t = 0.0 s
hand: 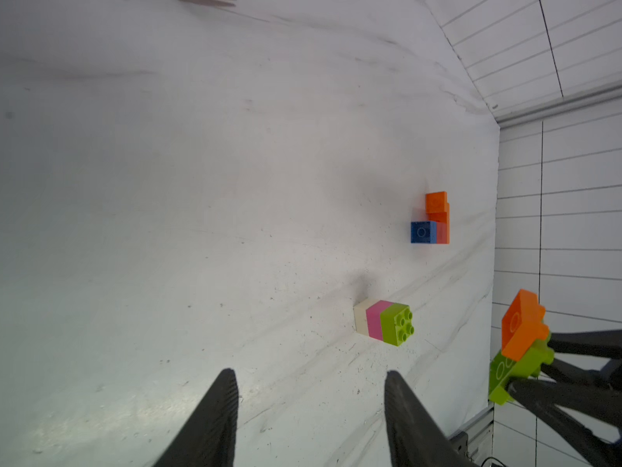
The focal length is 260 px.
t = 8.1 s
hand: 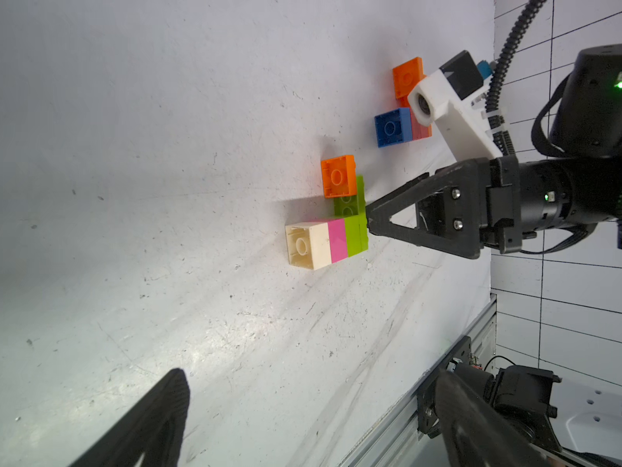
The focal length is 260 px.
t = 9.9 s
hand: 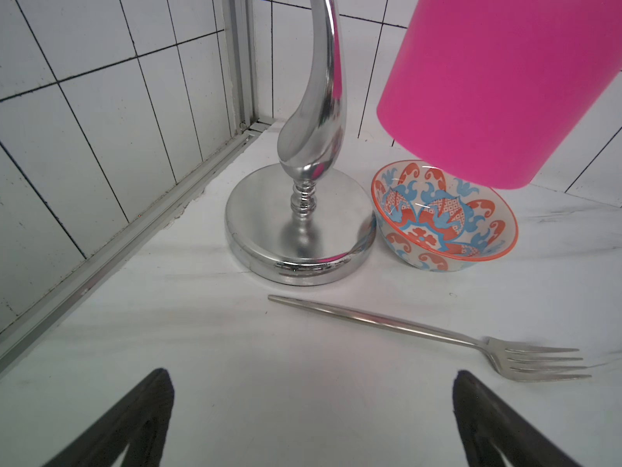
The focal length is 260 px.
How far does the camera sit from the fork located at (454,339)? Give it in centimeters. 19.3 centimetres
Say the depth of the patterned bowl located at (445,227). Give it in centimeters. 26.6 centimetres
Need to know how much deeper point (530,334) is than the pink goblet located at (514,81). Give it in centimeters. 10.8 centimetres
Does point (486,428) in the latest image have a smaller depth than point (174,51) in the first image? yes
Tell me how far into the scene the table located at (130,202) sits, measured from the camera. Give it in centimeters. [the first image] 17.4 centimetres
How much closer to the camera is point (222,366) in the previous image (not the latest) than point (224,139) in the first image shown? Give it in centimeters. 3.0 centimetres
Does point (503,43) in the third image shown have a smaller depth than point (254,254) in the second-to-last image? yes
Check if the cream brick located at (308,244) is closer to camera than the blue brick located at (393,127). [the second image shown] yes
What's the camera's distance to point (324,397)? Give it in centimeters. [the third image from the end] 28.7 centimetres
